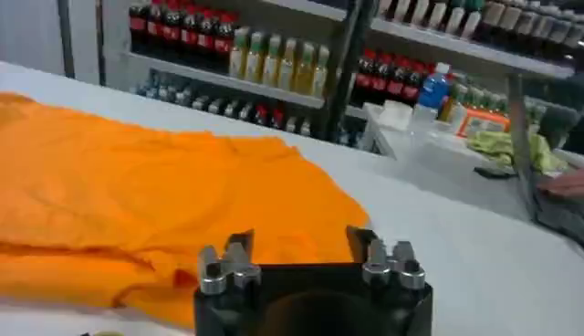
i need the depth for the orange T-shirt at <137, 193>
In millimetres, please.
It's about 334 mm away.
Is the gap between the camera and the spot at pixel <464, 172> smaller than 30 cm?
No
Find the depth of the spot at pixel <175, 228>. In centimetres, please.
It's roughly 30 cm from the lens.
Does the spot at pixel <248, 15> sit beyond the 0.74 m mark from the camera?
Yes
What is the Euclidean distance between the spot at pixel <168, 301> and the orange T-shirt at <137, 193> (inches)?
It's about 6 in.
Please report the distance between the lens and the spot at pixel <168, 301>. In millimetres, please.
225 mm, roughly.
